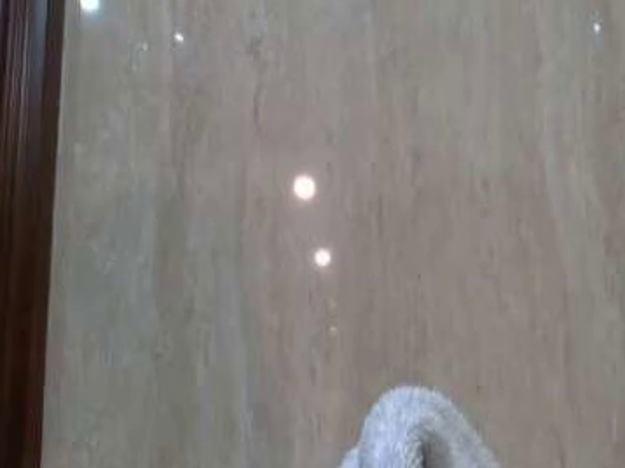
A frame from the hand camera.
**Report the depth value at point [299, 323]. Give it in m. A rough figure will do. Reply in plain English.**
The camera is separated from point [299, 323] by 0.40 m.

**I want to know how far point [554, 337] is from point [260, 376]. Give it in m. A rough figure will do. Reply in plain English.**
As the crow flies, point [554, 337] to point [260, 376] is 0.20 m.

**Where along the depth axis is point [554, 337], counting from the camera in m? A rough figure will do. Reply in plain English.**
The distance between the camera and point [554, 337] comes out to 0.38 m.

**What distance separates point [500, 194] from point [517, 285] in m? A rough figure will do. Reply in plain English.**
Going straight from point [500, 194] to point [517, 285] covers 0.05 m.

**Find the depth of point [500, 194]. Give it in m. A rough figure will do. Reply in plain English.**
Looking through the camera, point [500, 194] is about 0.41 m away.

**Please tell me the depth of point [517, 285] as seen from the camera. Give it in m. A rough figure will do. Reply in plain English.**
Point [517, 285] sits 0.39 m from the camera.

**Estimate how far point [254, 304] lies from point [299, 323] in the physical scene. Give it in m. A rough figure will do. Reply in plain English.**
Going straight from point [299, 323] to point [254, 304] covers 0.03 m.

